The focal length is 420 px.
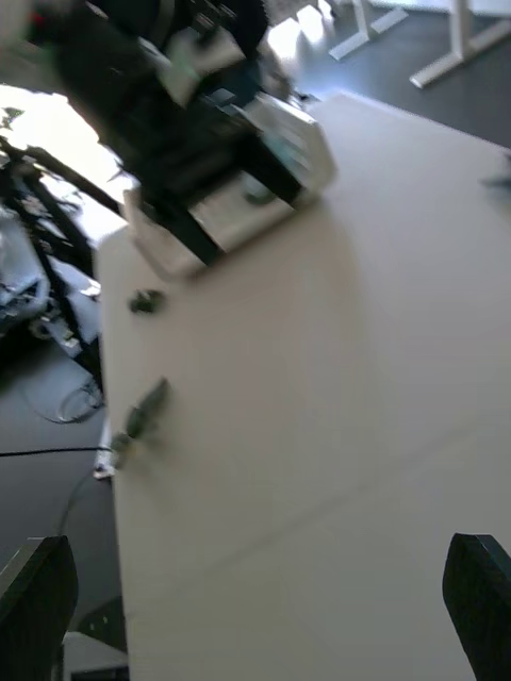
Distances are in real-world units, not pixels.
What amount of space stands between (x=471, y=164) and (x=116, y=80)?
544 millimetres

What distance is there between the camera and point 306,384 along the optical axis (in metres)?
0.514

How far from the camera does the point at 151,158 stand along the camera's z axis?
32.1cm

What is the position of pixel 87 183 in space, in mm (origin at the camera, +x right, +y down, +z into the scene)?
(-465, -455, 1192)

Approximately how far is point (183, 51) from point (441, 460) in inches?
15.53

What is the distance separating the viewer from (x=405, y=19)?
3089 millimetres

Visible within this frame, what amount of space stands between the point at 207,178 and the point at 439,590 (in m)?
0.383

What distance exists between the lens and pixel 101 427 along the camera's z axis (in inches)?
69.35

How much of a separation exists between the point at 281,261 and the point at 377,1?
156.23 inches

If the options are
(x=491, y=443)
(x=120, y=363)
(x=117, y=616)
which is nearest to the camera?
(x=491, y=443)

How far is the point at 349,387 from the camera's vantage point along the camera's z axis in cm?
48.4

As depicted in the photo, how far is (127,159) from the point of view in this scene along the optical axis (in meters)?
0.337

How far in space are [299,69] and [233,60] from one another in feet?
12.352

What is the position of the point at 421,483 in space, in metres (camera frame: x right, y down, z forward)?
(0.160, 0.132, 0.388)

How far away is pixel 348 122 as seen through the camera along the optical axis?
2.868ft

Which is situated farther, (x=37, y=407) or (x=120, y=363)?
(x=37, y=407)

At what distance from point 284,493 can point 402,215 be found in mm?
441

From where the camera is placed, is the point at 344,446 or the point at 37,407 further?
the point at 37,407

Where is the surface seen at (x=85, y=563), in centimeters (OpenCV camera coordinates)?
(-54.6, 73.7, 137.7)

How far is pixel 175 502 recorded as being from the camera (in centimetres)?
49.2

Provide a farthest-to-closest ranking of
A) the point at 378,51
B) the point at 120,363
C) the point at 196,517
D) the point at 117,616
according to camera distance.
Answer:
the point at 378,51 → the point at 117,616 → the point at 120,363 → the point at 196,517

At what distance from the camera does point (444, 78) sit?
2332 millimetres

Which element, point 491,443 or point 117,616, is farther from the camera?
point 117,616
